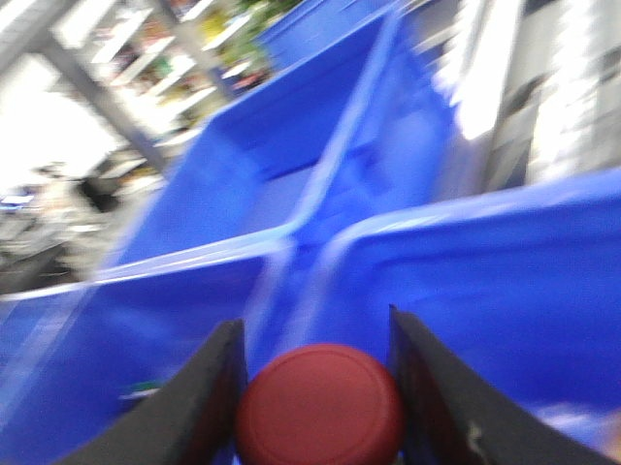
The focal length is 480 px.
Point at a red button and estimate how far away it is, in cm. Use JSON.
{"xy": [322, 406], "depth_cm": 9.4}
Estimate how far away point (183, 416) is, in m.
0.074
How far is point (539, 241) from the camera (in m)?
0.260
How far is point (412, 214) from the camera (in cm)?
30.6
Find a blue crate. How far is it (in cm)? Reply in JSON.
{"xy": [509, 273], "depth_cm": 29.1}
